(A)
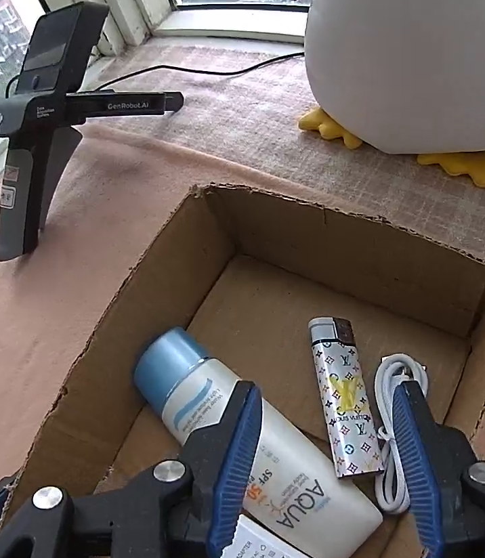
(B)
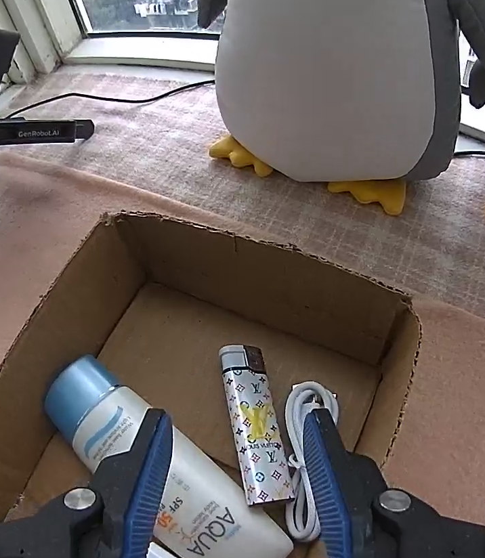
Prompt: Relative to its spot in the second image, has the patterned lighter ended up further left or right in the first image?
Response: Right.

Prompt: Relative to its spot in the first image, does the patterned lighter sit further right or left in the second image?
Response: Left.

